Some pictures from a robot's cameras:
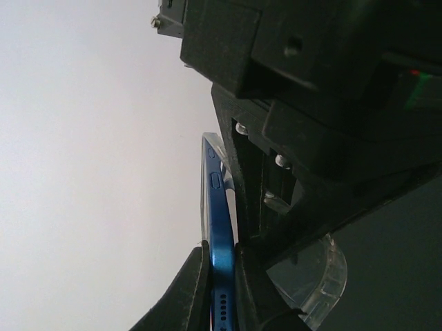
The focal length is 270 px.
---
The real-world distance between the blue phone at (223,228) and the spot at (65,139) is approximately 459 millimetres.
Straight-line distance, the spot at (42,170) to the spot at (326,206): 493 millimetres.
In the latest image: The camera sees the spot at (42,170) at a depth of 440 millimetres.
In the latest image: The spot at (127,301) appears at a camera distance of 501 millimetres.
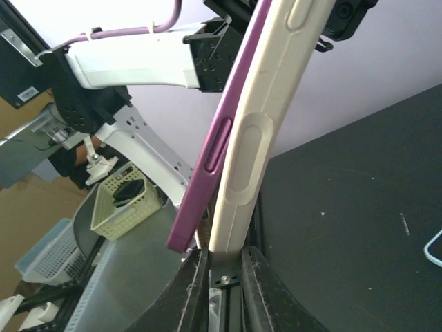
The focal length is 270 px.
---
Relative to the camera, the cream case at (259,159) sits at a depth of 79 millimetres.
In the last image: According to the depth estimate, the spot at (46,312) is 716 millimetres from the camera.
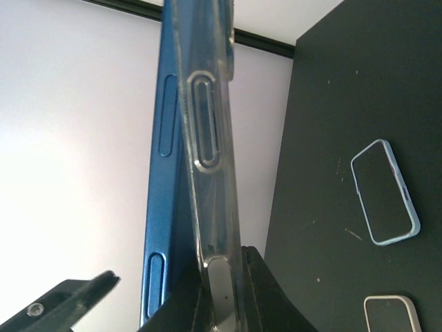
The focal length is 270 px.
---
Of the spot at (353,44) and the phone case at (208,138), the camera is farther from the spot at (353,44).
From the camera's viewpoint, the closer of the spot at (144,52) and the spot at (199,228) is the spot at (199,228).
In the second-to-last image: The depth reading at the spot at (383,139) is 559 millimetres.
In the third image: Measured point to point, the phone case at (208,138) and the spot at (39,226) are 794 millimetres apart.
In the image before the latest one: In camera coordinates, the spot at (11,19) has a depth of 637 millimetres.
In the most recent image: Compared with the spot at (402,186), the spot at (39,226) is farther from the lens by 318 millimetres.
